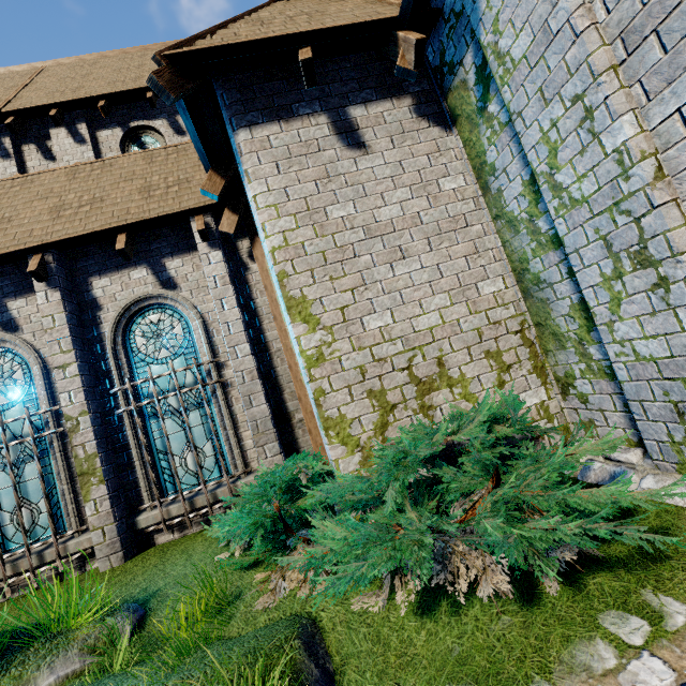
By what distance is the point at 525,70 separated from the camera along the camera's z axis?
322cm

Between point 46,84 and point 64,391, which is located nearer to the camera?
point 64,391

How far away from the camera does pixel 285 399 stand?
273 inches

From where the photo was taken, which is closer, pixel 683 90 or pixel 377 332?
pixel 683 90

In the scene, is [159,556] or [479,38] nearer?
[479,38]

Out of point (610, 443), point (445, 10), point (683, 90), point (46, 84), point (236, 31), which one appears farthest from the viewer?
point (46, 84)

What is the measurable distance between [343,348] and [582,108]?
10.2 feet

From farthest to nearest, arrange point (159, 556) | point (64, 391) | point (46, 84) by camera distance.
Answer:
point (46, 84)
point (64, 391)
point (159, 556)

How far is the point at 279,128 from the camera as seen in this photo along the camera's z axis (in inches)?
178

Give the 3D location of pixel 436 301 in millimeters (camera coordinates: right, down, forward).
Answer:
(1204, -530, 4402)

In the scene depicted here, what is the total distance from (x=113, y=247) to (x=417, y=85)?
6379 mm

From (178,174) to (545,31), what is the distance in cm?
754

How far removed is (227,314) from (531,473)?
572 centimetres

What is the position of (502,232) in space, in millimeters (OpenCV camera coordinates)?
(2086, -1454, 4496)

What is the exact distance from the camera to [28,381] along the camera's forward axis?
21.5 feet

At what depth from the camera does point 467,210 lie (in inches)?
183

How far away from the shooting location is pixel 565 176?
3158 mm

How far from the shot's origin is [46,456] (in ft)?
21.0

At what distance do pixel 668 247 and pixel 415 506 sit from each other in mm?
2736

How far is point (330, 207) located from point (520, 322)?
289cm

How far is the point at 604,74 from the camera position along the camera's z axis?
8.57 feet

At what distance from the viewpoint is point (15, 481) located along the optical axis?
20.6 feet

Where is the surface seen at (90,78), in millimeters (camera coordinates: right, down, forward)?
(-8504, -8901, 11555)
